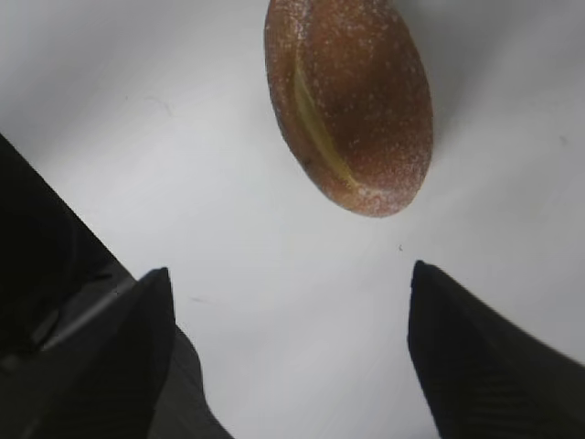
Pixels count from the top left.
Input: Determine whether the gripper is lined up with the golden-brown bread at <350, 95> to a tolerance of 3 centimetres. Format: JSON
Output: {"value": false}
